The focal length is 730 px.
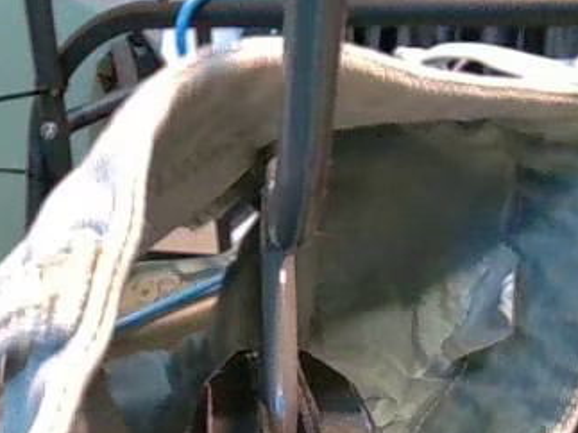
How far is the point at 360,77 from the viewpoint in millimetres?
100

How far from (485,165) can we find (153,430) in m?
0.08

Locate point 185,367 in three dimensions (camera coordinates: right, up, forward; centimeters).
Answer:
(-2.0, -2.9, 13.5)

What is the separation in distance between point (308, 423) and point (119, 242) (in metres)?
0.03

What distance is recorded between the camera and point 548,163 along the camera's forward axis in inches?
5.46

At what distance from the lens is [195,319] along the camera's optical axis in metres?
0.14

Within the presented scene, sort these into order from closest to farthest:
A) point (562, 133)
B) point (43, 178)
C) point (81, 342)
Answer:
1. point (81, 342)
2. point (562, 133)
3. point (43, 178)

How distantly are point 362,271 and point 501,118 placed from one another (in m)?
0.04

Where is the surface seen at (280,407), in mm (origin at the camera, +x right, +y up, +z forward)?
(-1, -23, 85)

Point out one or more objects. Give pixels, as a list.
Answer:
- hanger (306, 67)

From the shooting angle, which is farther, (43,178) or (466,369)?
(43,178)

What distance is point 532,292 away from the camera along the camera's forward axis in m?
0.14

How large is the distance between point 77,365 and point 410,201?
80 millimetres

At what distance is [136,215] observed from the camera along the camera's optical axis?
87 millimetres

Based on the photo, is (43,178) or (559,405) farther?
(43,178)

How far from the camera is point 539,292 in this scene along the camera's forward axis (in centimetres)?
14.3

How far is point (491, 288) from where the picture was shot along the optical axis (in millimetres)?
146

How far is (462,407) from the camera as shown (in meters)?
0.14
